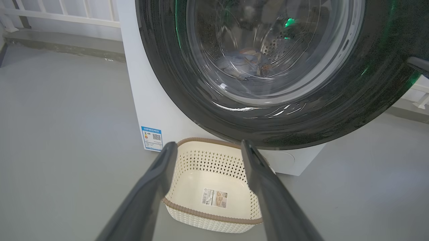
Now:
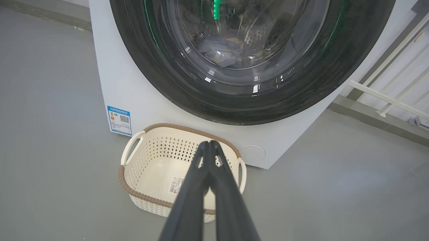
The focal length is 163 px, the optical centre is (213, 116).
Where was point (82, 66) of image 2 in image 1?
[115, 92]
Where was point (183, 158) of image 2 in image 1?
[211, 169]
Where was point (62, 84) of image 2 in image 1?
[100, 111]
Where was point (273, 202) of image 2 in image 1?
[309, 210]
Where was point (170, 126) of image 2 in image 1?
[198, 140]
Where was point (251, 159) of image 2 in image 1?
[280, 167]
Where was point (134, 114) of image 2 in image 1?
[164, 132]
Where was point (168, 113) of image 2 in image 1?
[195, 128]
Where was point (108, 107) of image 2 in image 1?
[142, 127]
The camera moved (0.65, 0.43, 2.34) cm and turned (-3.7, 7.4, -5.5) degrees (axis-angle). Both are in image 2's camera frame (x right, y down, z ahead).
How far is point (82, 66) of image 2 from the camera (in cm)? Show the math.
Match in image 1: (115, 92)
Lens distortion: small
Corrected for the turn = (115, 92) rotated by (3.7, -7.4, 5.5) degrees = (86, 67)
Parallax in x = 86 - 82 = 4 px, too small to triangulate
Estimated depth ≈ 70.8 cm
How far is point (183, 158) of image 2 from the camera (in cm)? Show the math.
Match in image 1: (211, 169)
Lens distortion: small
Corrected for the turn = (211, 169) rotated by (3.7, -7.4, 5.5) degrees = (185, 157)
Parallax in x = 185 - 183 = 2 px, too small to triangulate
Estimated depth ≈ 54.2 cm
